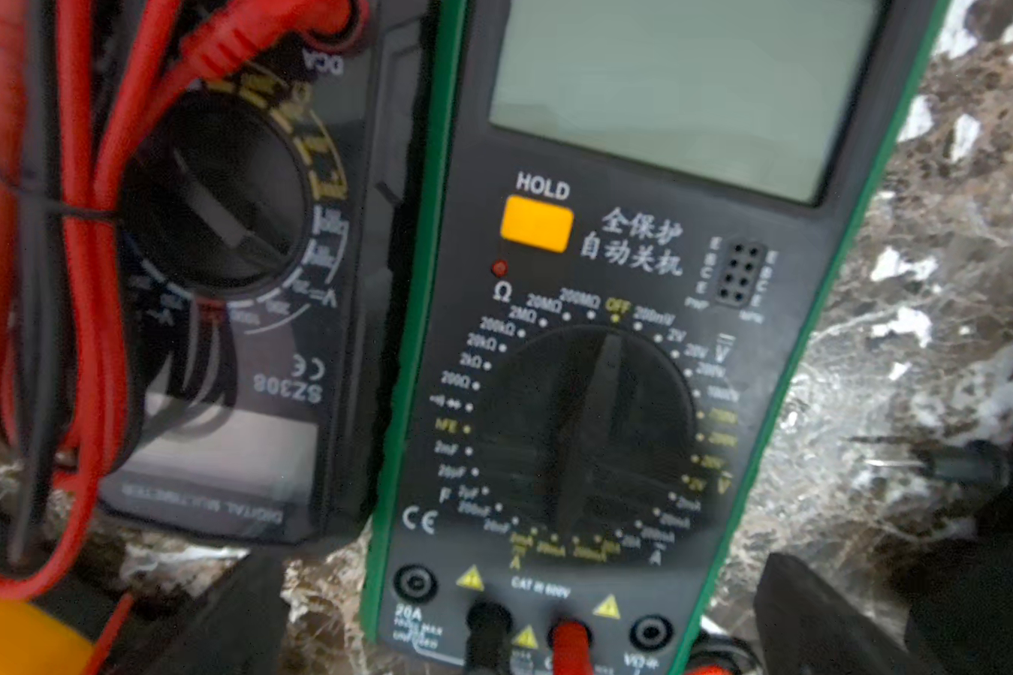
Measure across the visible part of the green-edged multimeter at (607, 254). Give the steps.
Physical size: about 7.7 cm
Edges: (420, 226), (827, 288)
Apparent size = sqrt((827 - 420)^2 + (288 - 226)^2) = 412 px
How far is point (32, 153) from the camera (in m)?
0.072
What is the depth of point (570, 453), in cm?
9.9
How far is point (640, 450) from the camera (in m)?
0.102
